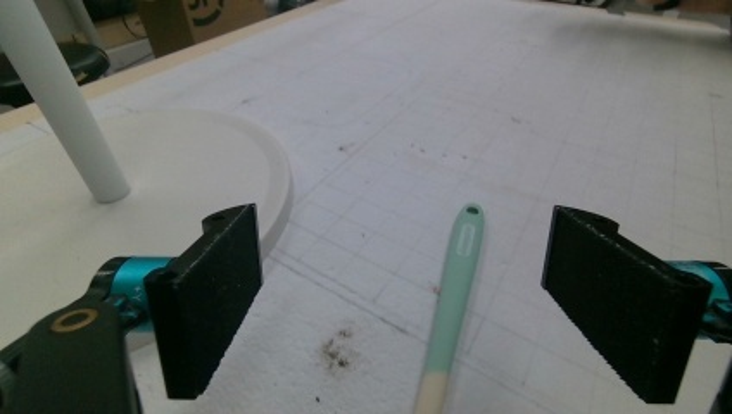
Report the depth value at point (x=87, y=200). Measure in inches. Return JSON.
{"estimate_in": 8.6}
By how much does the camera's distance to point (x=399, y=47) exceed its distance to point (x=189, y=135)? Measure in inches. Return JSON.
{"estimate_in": 6.6}
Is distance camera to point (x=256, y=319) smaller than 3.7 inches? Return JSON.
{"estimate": false}
